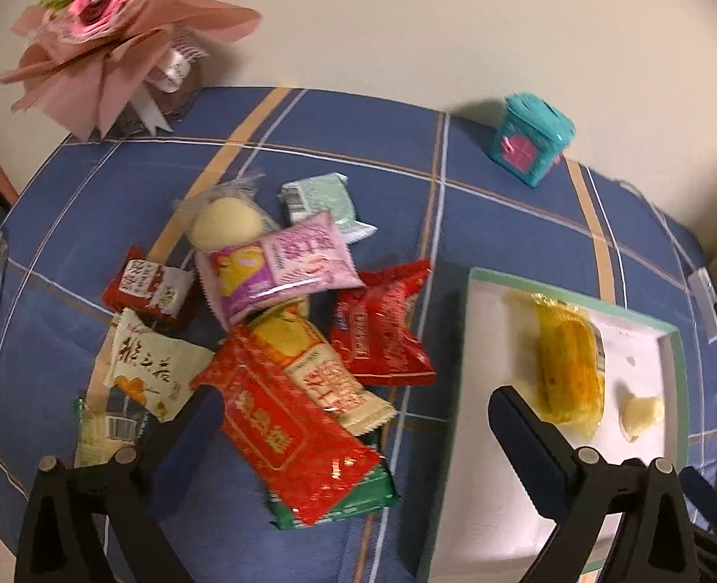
Find the distance between the wrapped pale bun at (224, 222) and the camera. Answer in cm.
21.5cm

Give an estimate of the distance between point (279, 492) and the long red packet at (284, 424). Answer in cm.
3.9cm

Of the two, the white packet at (149, 362) and the tray at (570, 298), which is closest to the camera?
the white packet

Estimate depth: the long red packet at (284, 424). Answer in cm.
15.1cm

